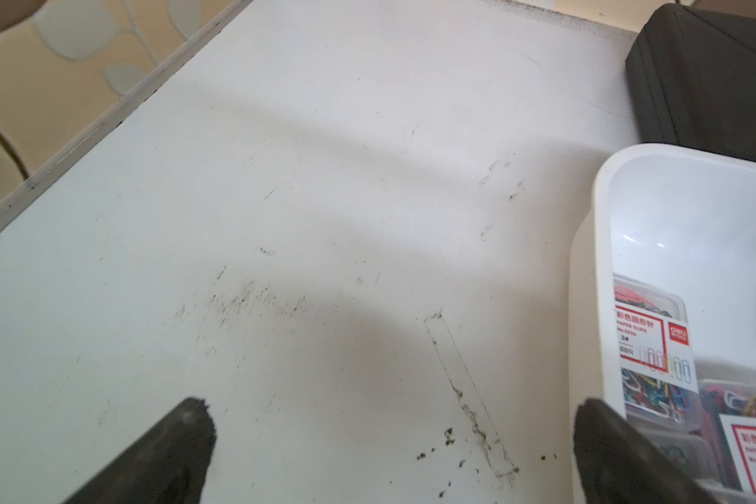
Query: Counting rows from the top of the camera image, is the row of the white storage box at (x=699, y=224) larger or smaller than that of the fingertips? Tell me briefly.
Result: The row number is smaller for the white storage box at (x=699, y=224).
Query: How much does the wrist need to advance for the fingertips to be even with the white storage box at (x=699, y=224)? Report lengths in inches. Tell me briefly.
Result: 5.8 in forward.
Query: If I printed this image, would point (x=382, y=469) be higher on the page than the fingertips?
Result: No.
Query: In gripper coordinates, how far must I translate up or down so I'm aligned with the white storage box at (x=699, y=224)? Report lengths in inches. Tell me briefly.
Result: It's 1.2 in down in the gripper's frame.
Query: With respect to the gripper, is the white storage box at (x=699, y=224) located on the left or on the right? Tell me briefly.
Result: Right, I think.
